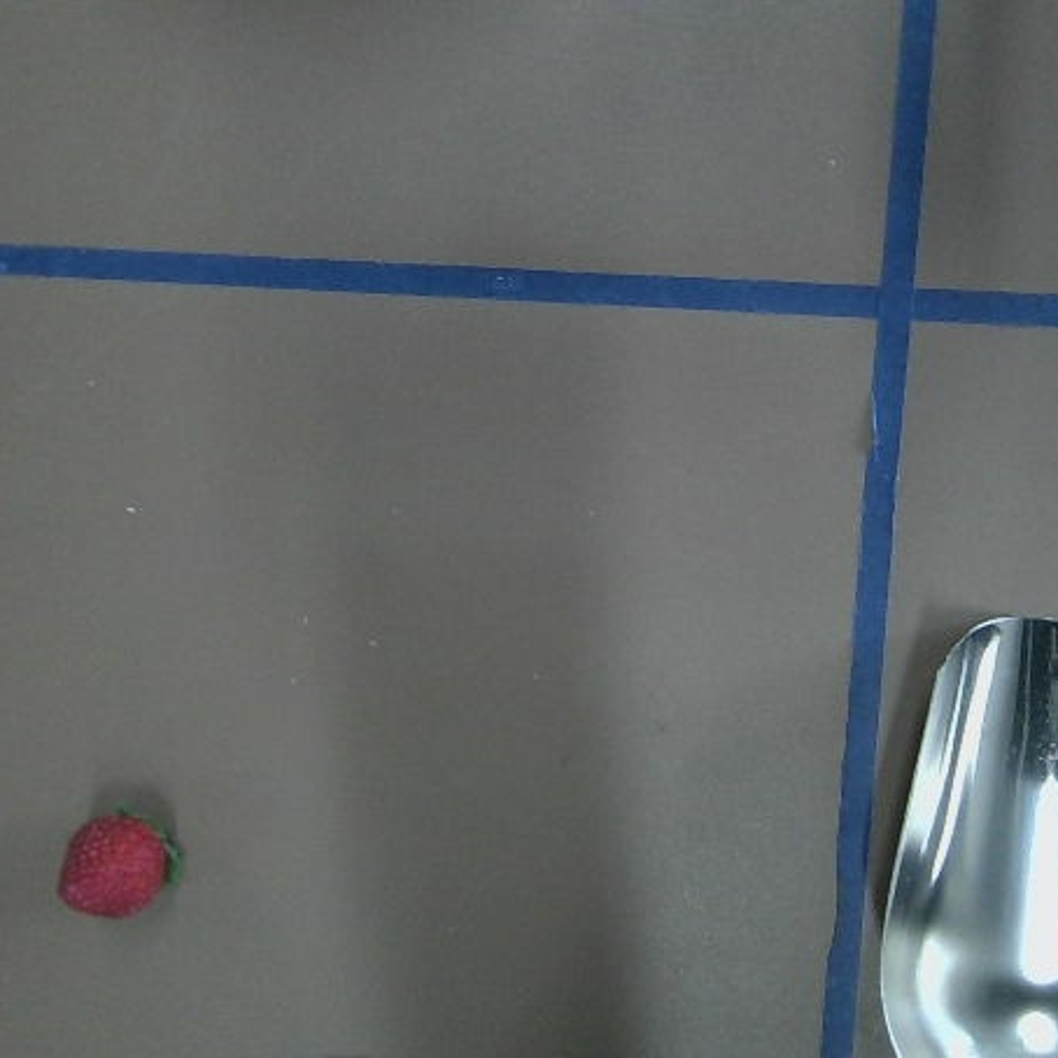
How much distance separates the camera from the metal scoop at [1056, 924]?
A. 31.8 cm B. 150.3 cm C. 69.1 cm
A
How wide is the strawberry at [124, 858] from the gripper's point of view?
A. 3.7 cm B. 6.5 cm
A
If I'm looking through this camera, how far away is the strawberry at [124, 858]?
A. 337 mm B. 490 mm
A
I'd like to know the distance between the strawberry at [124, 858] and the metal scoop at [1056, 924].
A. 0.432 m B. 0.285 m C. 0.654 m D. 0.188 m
B
